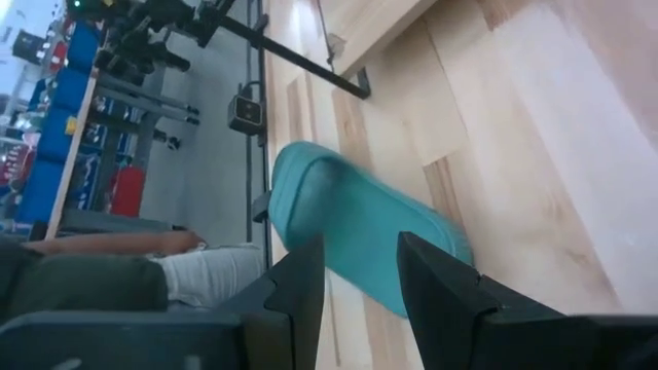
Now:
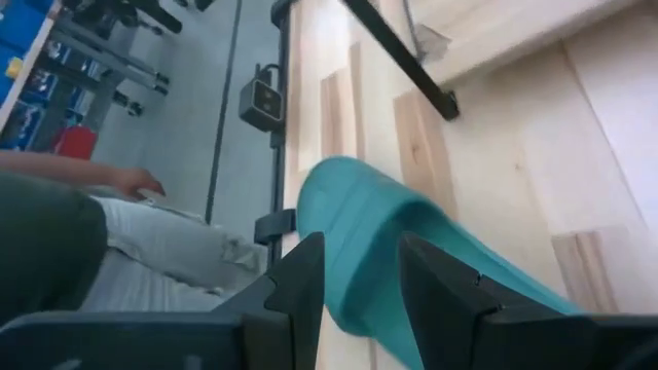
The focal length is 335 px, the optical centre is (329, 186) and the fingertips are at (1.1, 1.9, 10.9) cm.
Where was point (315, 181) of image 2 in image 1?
[280, 162]
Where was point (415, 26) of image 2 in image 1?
[327, 35]
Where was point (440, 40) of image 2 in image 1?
[341, 42]
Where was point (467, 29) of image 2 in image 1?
[354, 30]
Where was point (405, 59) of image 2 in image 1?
[307, 65]
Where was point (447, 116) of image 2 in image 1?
[362, 96]
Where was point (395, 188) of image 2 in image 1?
[320, 152]
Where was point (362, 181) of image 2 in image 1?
[300, 153]
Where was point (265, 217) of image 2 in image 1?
[259, 198]
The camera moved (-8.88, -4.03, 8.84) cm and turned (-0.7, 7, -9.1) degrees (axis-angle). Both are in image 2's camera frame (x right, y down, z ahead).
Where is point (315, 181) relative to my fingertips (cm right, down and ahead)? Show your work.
Match in image 1: (280, 162)
Lens distortion: small
With the camera's turn undone = (280, 162) rotated by (0.7, -7, 9.1) degrees = (242, 146)
Shift in x = 242 − 315 = -73 px
Pixels from centre = 242 − 329 = -87 px
Depth = (focal length × move right − pixels from centre × move ahead) ÷ shift = (335 × (-8.88) − (-87) × 8.84) ÷ (-73) = (-2974.8 − (-769.08)) ÷ (-73) = -2205.72 ÷ (-73) = 30.2 cm
Right of the camera = (x − centre x) × depth ÷ focal length = (315 − 329) × 30.2 ÷ 335 = -1.3 cm
Down from the camera = (y − centre y) × depth ÷ focal length = (181 − 186) × 30.2 ÷ 335 = -0.5 cm
Offset = (right, down, depth) − fingertips = (-1.3, -0.5, 30.2) − (1.1, 1.9, 10.9) = (-2.4, -2.4, 19.3) cm
Between the fingers? no
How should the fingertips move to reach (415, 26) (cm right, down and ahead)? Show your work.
Match in image 1: (327, 35)
Lens distortion: small
With the camera's turn undone = (327, 35) rotated by (0.7, -7, 9.1) degrees = (310, 28)
Shift in x = 310 − 415 = -105 px
Pixels from centre = 310 − 329 = -19 px
Depth = (focal length × move right − pixels from centre × move ahead) ÷ shift = (335 × (-8.88) − (-19) × 8.84) ÷ (-105) = (-2974.8 − (-167.96)) ÷ (-105) = -2806.84 ÷ (-105) = 26.7 cm
Right of the camera ≈ 6.9 cm
Down from the camera ≈ -12.9 cm
Offset = (right, down, depth) − fingertips = (6.9, -12.9, 26.7) − (1.1, 1.9, 10.9) = (5.8, -14.8, 15.8) cm
Between the fingers? no
